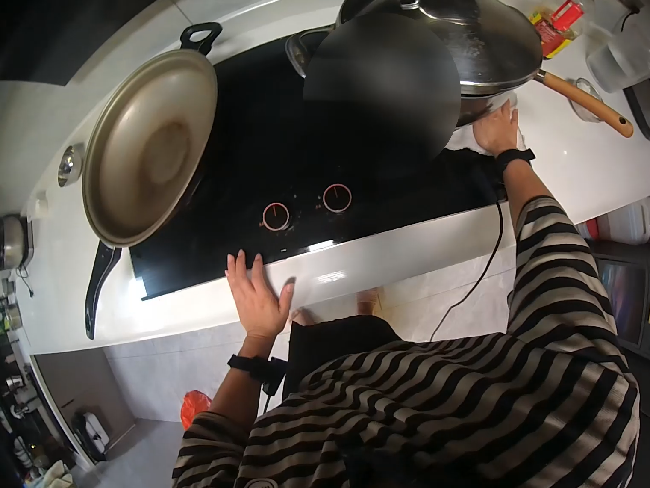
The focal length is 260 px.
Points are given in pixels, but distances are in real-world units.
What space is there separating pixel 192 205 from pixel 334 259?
0.350 meters

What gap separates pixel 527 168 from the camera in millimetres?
279

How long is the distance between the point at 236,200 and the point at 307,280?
10.55 inches

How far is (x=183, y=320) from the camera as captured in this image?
0.477m

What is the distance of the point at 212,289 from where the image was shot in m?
0.455

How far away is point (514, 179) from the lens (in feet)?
0.943

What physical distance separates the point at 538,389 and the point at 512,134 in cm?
42.4

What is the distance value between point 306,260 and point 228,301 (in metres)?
0.169

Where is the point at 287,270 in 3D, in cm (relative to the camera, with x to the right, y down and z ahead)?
(-6.3, 4.4, 44.0)

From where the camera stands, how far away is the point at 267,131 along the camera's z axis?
543mm

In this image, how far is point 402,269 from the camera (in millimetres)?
420

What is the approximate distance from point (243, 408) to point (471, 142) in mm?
551

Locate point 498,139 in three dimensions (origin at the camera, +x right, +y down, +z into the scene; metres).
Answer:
(0.278, -0.178, 0.337)

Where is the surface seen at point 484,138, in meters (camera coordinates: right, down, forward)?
(0.260, -0.182, 0.354)

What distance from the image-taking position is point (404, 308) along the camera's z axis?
1.177m

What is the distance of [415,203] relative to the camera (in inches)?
19.98

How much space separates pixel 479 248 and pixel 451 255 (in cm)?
5.7

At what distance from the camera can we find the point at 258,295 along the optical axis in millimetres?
410
